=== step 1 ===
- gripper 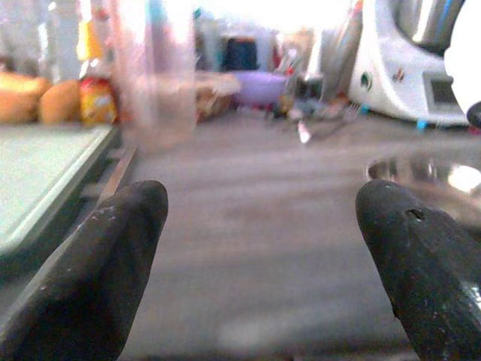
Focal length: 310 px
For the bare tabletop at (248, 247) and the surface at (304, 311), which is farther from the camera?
The bare tabletop at (248, 247)

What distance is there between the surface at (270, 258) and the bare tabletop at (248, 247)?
Approx. 20 mm

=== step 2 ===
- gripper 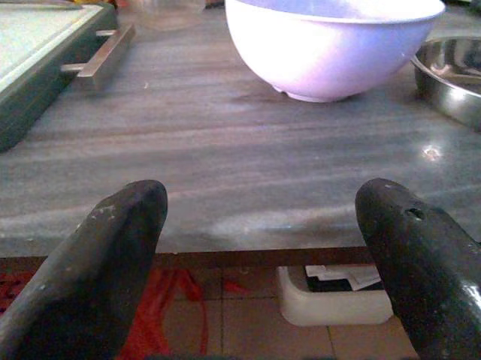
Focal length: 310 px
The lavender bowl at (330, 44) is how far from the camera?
Approx. 157 mm

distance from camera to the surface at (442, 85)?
Approx. 192 mm

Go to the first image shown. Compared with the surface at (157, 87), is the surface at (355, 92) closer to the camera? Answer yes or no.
No

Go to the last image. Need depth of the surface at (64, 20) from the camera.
Approx. 297 mm

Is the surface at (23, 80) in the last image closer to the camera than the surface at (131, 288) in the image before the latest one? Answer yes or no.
No

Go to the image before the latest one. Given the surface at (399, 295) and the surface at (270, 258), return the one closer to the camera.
The surface at (399, 295)

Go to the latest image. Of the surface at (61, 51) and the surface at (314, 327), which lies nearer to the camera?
The surface at (61, 51)

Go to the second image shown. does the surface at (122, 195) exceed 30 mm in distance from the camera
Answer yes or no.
Yes

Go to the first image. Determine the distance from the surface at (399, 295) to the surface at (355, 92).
Approx. 687 mm

